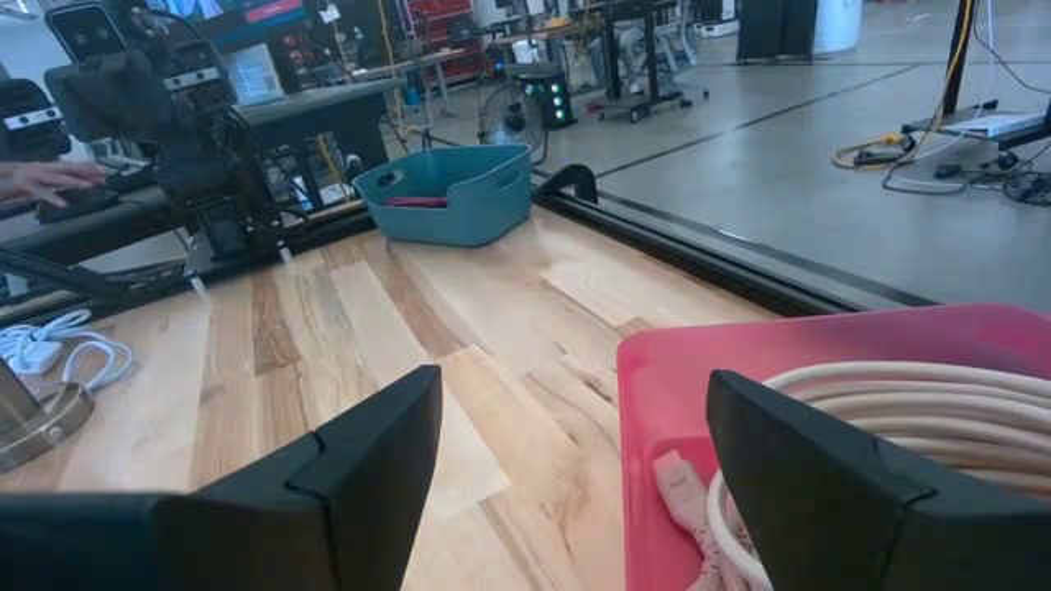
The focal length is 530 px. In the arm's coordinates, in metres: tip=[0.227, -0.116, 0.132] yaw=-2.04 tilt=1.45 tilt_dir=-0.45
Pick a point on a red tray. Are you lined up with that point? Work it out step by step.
Red tray: at (982, 335)
Spot straight below the gripper: below the picture
Error right in the picture ≈ 0.184 m
Error up in the picture ≈ 0.118 m
Picture right, in the arm's axes = (cos(yaw), sin(yaw)) = (cos(-2.04), sin(-2.04)) = (-0.452, -0.892)
Picture up, in the arm's axes = (-sin(yaw), cos(yaw)) = (0.892, -0.452)
Move = error right * picture right + error up * picture up = 0.184 * (-0.452, -0.892) + 0.118 * (0.892, -0.452) = (0.022, -0.217) m
Goal = tip + move = (0.227, -0.116) + (0.022, -0.217) = (0.249, -0.333) m
Distance to move = sqrt(0.022^2 + (-0.217)^2) = 0.218 m
Lined up (within 0.02 m)? 0.218 >= 0.02, so no
